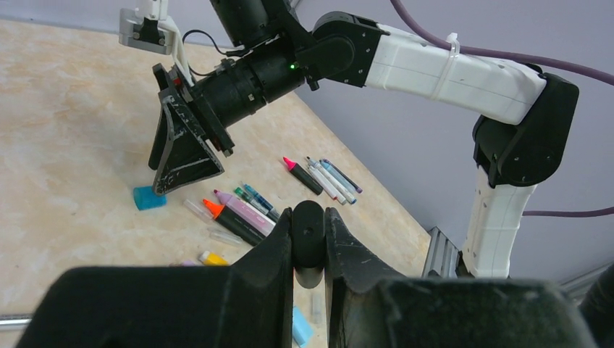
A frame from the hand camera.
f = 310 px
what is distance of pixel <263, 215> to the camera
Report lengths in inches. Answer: 18.2 inches
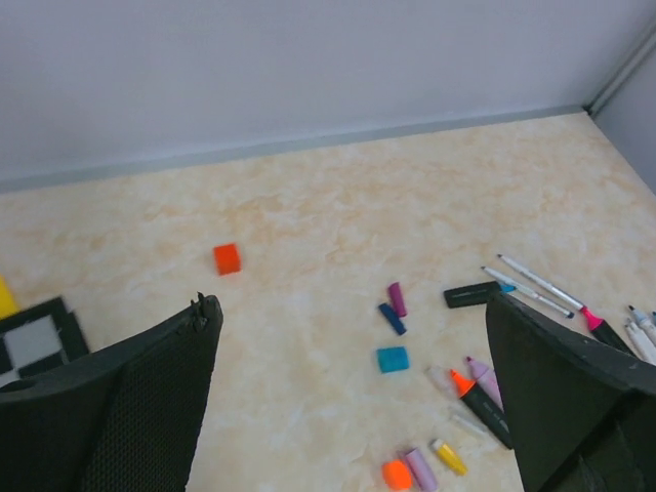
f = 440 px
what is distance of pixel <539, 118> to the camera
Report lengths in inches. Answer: 30.5 inches
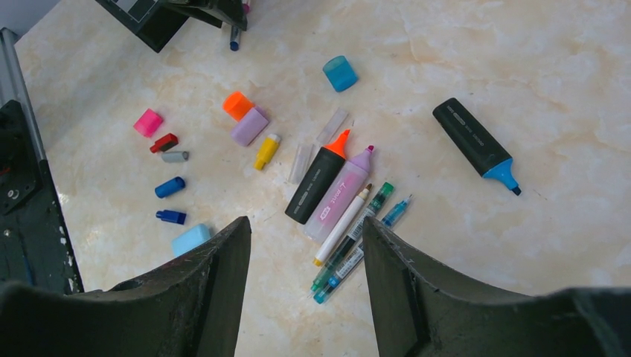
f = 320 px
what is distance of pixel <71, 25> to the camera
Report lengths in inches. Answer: 21.5 inches
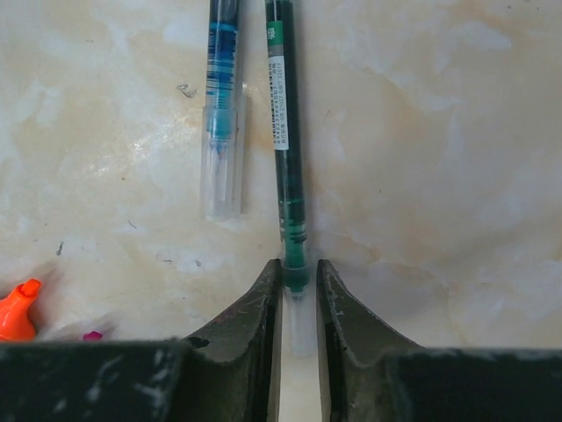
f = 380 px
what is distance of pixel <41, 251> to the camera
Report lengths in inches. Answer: 6.3 inches
